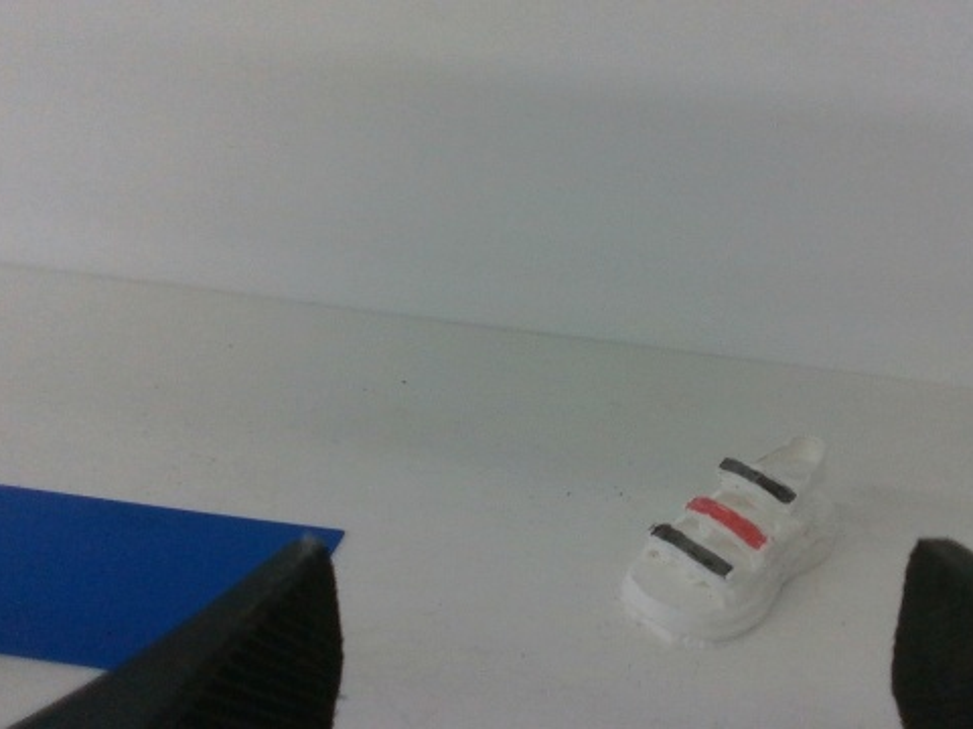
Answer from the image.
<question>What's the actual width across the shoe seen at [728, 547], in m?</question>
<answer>Maybe 0.054 metres.</answer>
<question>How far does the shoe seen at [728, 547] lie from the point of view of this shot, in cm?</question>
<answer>About 37.4 centimetres.</answer>
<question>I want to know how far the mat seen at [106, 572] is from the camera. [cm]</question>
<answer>It's roughly 39.2 centimetres from the lens.</answer>
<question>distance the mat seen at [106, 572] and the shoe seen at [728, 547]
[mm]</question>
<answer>My estimate is 263 millimetres.</answer>
